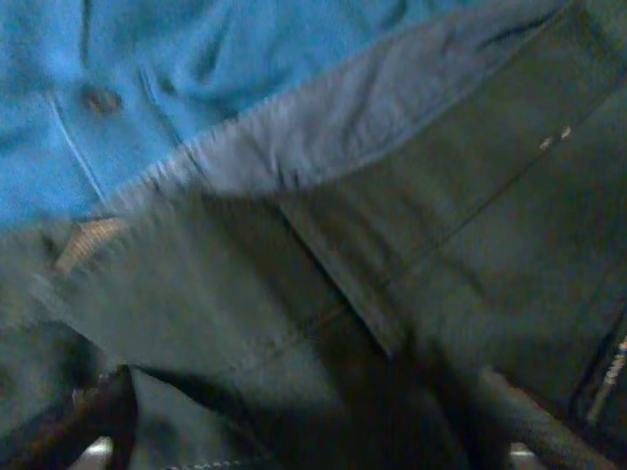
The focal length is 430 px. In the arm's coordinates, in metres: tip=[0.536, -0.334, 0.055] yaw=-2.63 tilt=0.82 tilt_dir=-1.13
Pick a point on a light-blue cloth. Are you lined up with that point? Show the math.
Light-blue cloth: at (60, 89)
Where the gripper would land if lowered straight down: (309, 392)
Error right in the picture ≈ -0.097 m
Error up in the picture ≈ 0.107 m
Picture right, in the arm's axes = (cos(yaw), sin(yaw)) = (cos(-2.63), sin(-2.63)) = (-0.872, -0.490)
Picture up, in the arm's axes = (-sin(yaw), cos(yaw)) = (0.490, -0.872)
Move = error right × picture right + error up × picture up = -0.097 × (-0.872, -0.490) + 0.107 × (0.490, -0.872) = (0.137, -0.046) m
New position = tip + move = (0.536, -0.334) + (0.137, -0.046) = (0.673, -0.380) m
Distance to move = √(0.137² + (-0.046)²) = 0.145 m
Lined up (within 0.02 m)? 0.145 ≥ 0.02, so no
